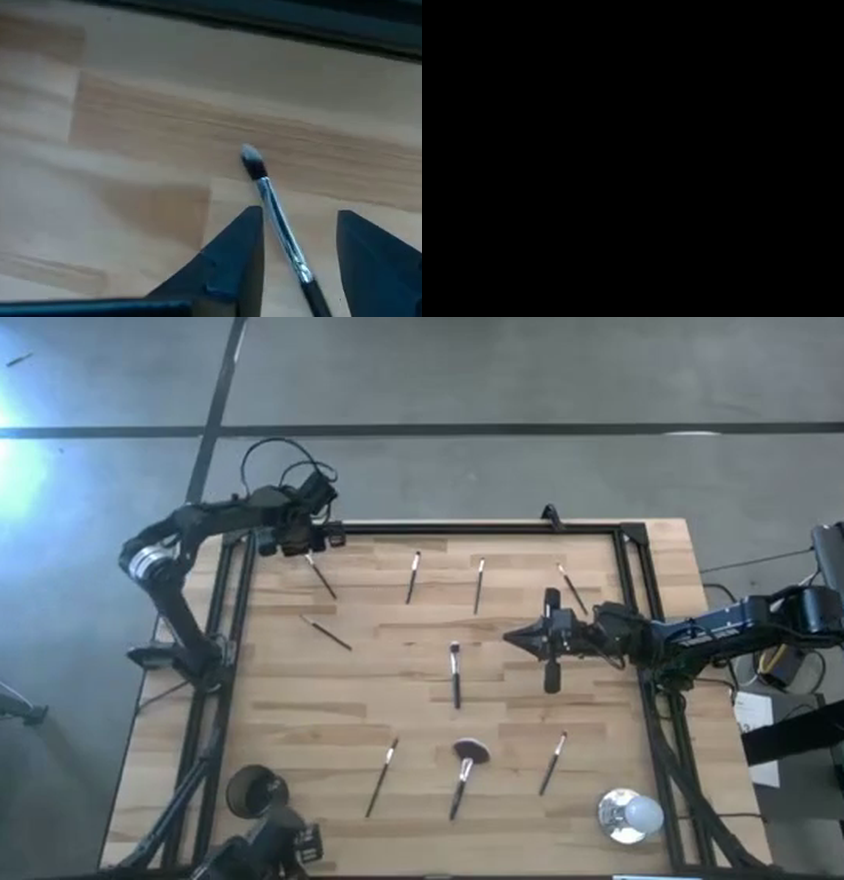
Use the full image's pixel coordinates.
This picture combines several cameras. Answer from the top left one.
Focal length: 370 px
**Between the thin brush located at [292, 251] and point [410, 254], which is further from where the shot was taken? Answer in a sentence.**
When point [410, 254] and the thin brush located at [292, 251] are compared by camera distance, the farther is the thin brush located at [292, 251].

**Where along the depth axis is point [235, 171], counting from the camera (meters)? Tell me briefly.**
The depth of point [235, 171] is 0.130 meters.

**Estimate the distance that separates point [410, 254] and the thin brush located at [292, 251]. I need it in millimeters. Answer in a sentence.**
The real-world distance between point [410, 254] and the thin brush located at [292, 251] is approximately 60 millimeters.

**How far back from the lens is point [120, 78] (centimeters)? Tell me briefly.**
The distance from the camera to point [120, 78] is 13.5 centimeters.

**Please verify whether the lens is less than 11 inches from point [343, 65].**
Yes.

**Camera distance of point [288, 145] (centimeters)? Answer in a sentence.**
Seen from the camera, point [288, 145] lies at a depth of 12.6 centimeters.

